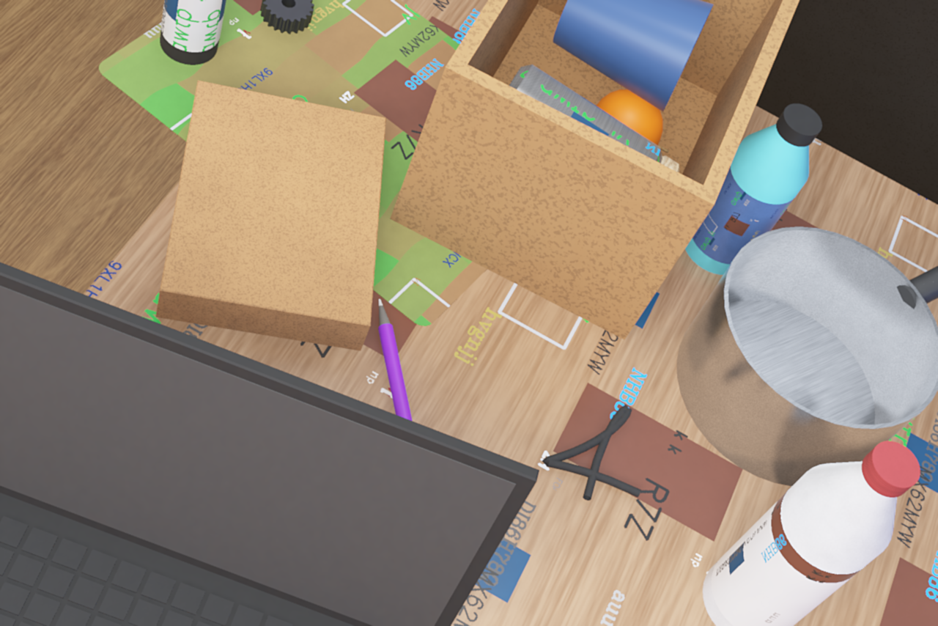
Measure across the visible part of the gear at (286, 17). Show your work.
True size ≈ 3.8 cm
Opposite edges: (264, 17), (311, 17)
Apparent size = 311 - 264 = 47 px
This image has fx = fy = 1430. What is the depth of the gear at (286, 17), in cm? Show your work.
Distance from the camera = focal length · true size / apparent size = 1430 · 3.8 / 47 = 115.6 cm
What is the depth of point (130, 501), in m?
0.846
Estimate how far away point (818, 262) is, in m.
1.090
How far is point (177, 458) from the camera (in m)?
0.805
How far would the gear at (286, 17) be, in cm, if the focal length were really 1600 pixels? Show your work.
Distance from the camera = focal length · true size / apparent size = 1600 · 3.8 / 47 = 129.4 cm
